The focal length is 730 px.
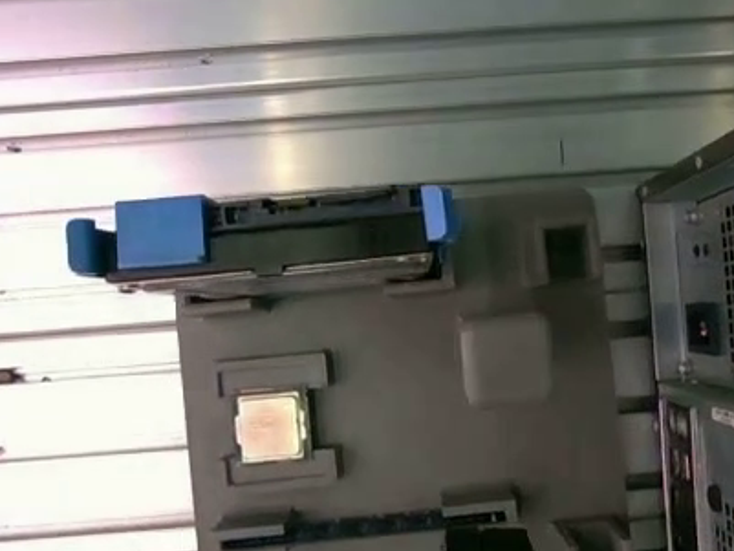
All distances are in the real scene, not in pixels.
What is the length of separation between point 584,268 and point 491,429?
0.10 meters

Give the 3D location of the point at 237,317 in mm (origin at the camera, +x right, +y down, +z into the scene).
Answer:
(-64, 21, 373)

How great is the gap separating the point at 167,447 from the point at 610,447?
22.7 centimetres

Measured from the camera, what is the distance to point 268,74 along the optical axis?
0.39 meters

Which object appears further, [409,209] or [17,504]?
[17,504]

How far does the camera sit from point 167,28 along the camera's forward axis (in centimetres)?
39.5

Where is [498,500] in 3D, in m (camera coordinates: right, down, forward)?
(0.063, 0.107, 0.340)

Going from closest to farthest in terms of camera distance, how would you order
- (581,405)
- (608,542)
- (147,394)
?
(608,542)
(581,405)
(147,394)

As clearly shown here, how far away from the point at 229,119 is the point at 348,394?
156mm

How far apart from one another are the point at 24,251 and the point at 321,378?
0.17m

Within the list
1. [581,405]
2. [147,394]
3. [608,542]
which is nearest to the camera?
[608,542]

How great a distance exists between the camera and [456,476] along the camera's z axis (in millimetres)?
363

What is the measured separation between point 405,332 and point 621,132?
155mm

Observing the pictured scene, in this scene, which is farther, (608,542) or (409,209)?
(608,542)

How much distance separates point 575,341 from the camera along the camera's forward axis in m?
0.36

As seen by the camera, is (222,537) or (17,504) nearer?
(222,537)

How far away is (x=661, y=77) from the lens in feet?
1.23

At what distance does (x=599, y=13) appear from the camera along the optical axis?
0.38 metres

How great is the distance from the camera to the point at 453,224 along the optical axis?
0.22 m

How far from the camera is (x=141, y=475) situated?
383 mm

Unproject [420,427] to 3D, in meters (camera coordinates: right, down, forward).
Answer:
(0.027, 0.077, 0.365)

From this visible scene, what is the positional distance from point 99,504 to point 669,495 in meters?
0.29

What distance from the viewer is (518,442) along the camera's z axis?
1.187 ft
